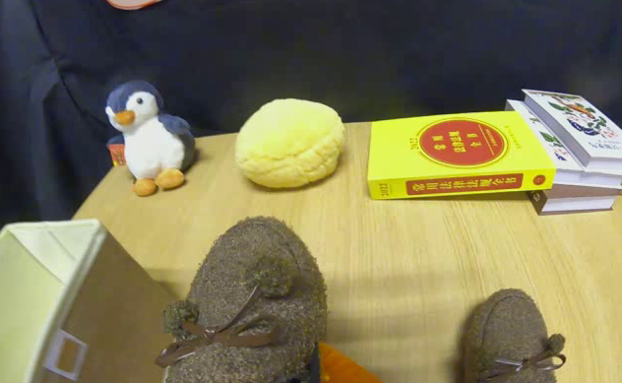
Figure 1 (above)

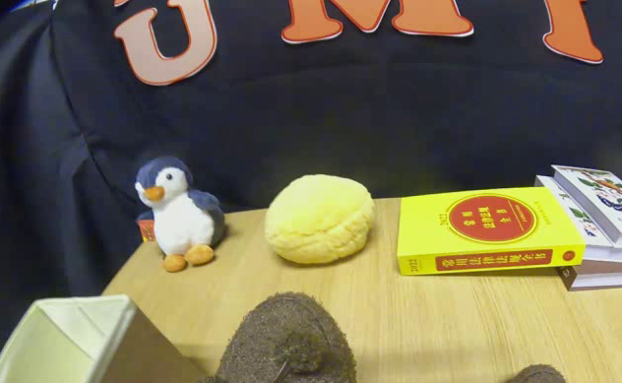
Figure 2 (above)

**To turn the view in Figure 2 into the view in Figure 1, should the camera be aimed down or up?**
Down.

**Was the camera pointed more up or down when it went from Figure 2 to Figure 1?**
Down.

